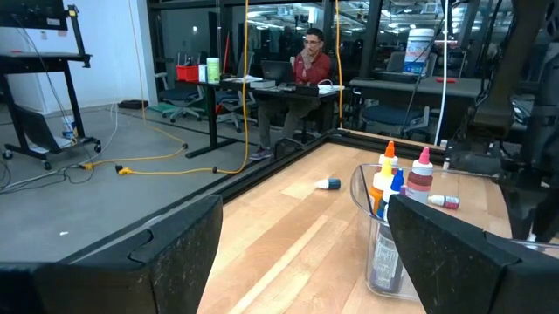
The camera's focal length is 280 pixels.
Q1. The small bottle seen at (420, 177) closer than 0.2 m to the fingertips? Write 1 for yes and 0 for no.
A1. 0

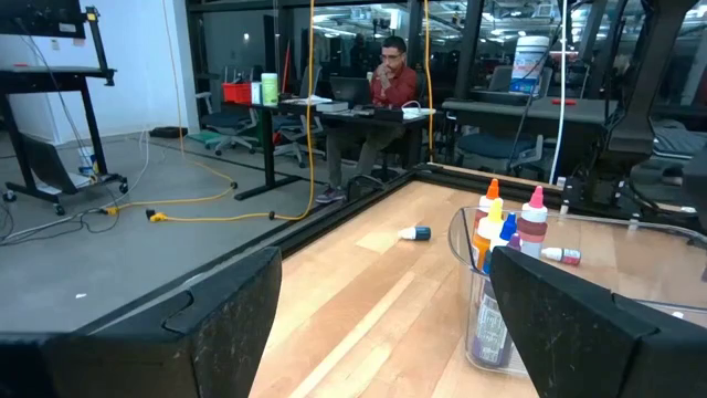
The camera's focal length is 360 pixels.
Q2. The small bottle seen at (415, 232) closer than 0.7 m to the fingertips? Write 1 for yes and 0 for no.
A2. 1

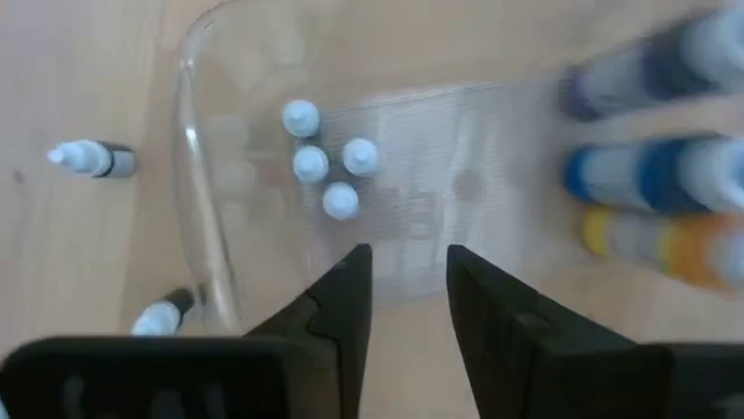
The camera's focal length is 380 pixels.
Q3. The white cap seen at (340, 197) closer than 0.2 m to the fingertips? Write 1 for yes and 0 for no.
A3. 1

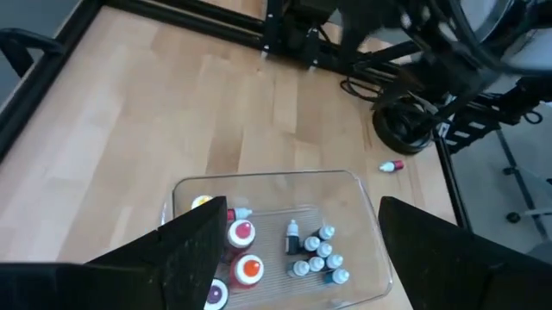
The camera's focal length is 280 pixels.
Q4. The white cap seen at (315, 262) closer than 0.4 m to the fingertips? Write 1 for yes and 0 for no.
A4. 1

